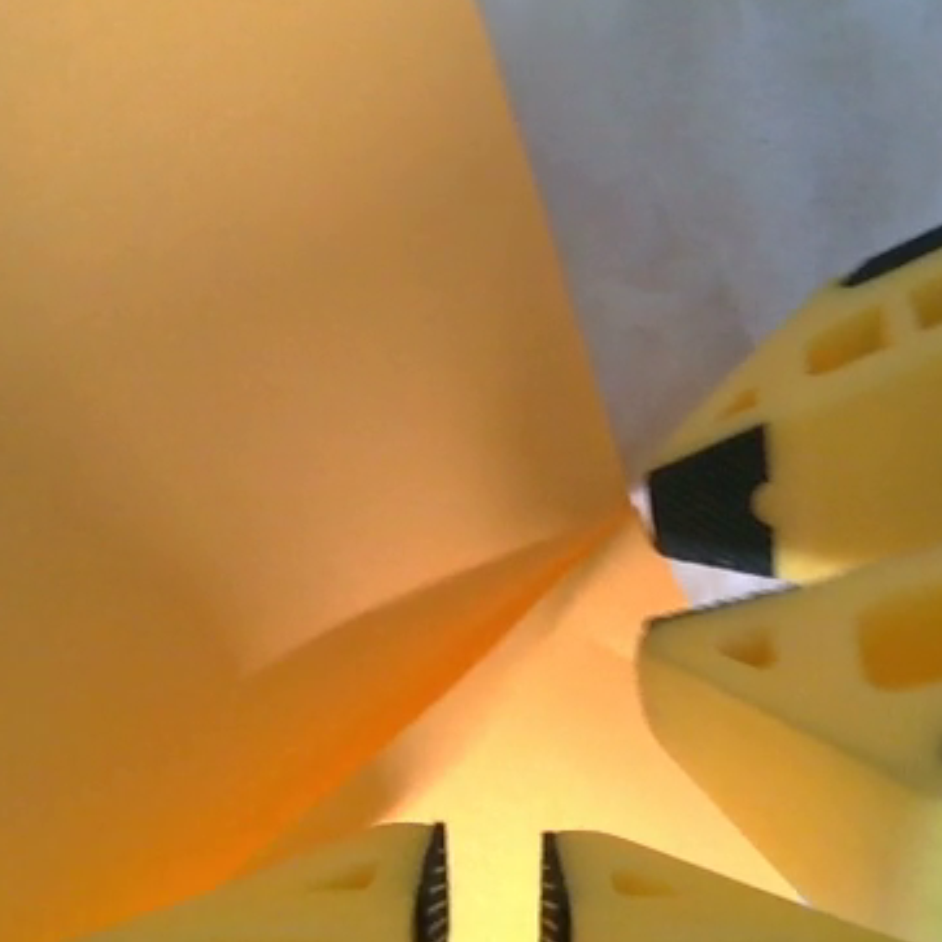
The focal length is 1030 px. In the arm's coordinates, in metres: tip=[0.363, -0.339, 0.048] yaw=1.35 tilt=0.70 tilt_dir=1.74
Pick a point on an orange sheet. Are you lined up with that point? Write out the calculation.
Orange sheet: pixel (66, 393)
Spot straight below the gripper: (332, 759)
Offset right in the image ≈ -0.026 m
Offset up in the image ≈ 0.043 m
Image right, in the arm's axes = (cos(yaw), sin(yaw)) = (cos(1.35), sin(1.35)) = (0.219, 0.976)
Image up, in the arm's axes = (-sin(yaw), cos(yaw)) = (-0.976, 0.219)
Move = offset right * image right + offset up * image up = -0.026 * (0.219, 0.976) + 0.043 * (-0.976, 0.219) = (-0.048, -0.016) m
Goal = tip + move = (0.363, -0.339) + (-0.048, -0.016) = (0.315, -0.355) m
Length of the move = sqrt((-0.048)^2 + (-0.016)^2) = 0.051 m
Lined up (within 0.02 m)? 0.051 >= 0.02, so no
